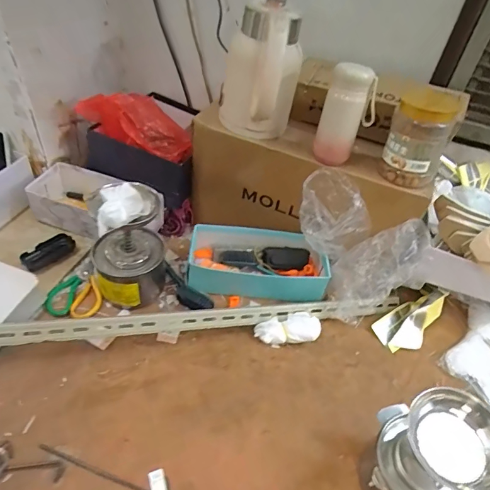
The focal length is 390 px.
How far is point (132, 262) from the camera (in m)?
0.77
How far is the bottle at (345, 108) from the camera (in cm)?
72.2
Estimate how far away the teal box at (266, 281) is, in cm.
89.0
